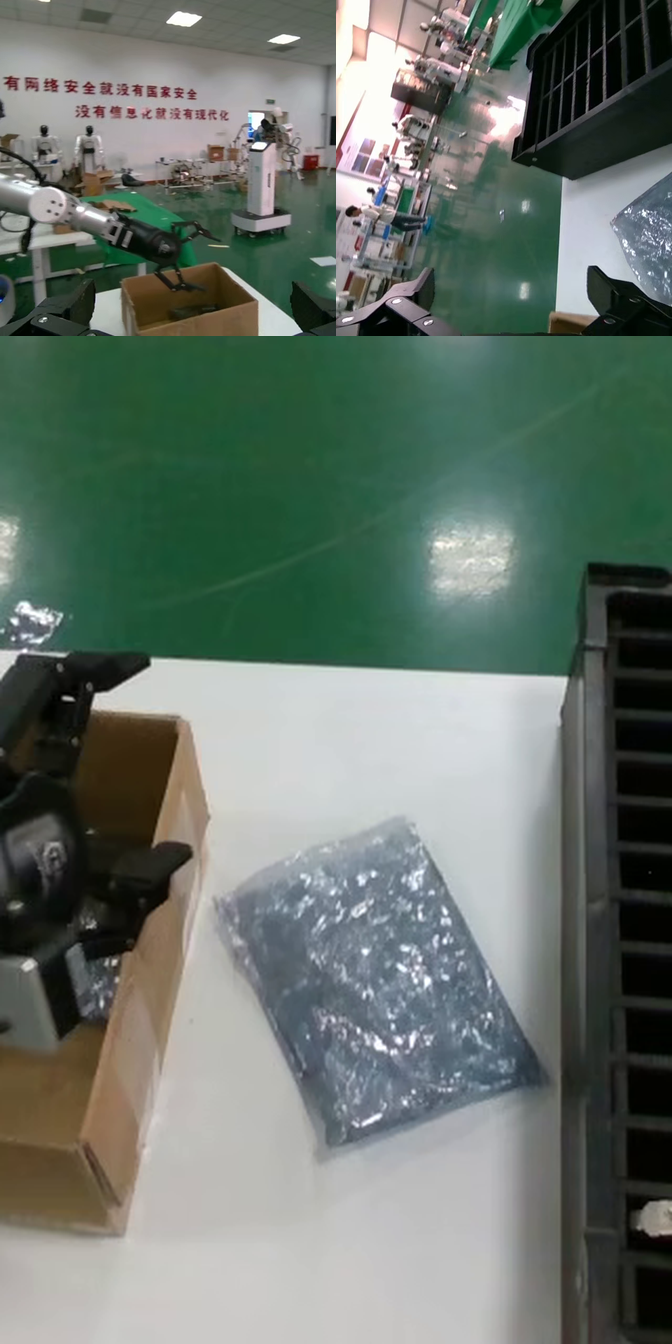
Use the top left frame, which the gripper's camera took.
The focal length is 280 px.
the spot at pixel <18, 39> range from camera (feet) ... 16.4
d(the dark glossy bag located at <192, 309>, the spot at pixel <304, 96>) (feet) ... 25.8
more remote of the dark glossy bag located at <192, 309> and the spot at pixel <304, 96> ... spot at pixel <304, 96>
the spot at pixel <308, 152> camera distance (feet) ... 24.5
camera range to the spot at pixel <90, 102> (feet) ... 18.3
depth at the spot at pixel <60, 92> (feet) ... 17.6
